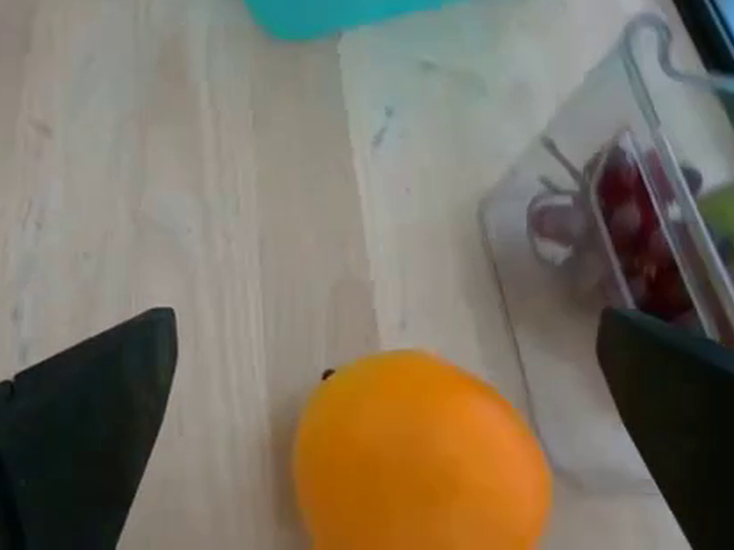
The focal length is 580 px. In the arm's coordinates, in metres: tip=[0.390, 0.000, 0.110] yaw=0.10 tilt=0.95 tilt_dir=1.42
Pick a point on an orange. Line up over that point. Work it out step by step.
Orange: at (421, 455)
Spot straight below the gripper: (258, 444)
Error right in the picture ≈ 0.032 m
Error up in the picture ≈ -0.012 m
Picture right, in the arm's axes = (cos(yaw), sin(yaw)) = (cos(0.10), sin(0.10)) = (0.995, 0.100)
Picture up, in the arm's axes = (-sin(yaw), cos(yaw)) = (-0.100, 0.995)
Move = error right × picture right + error up × picture up = 0.032 × (0.995, 0.100) + (-0.012) × (-0.100, 0.995) = (0.033, -0.009) m
New position = tip + move = (0.390, 0.000) + (0.033, -0.009) = (0.423, -0.009) m
Length of the move = √(0.033² + (-0.009)²) = 0.034 m
Lined up already (within 0.02 m)? 0.034 ≥ 0.02, so no
